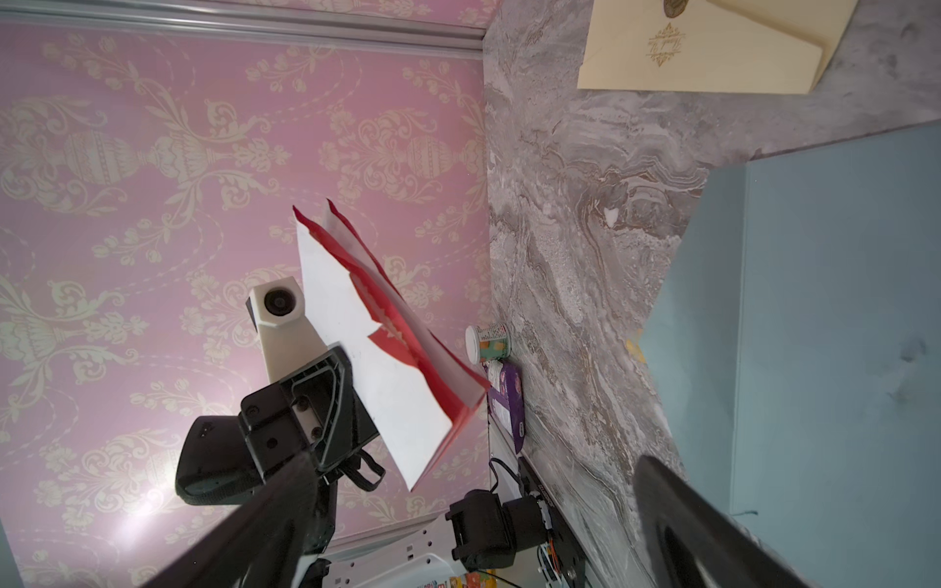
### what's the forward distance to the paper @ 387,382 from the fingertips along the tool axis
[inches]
Around 2.1 inches.

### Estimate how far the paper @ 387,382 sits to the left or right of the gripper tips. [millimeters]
Left: 39 millimeters.

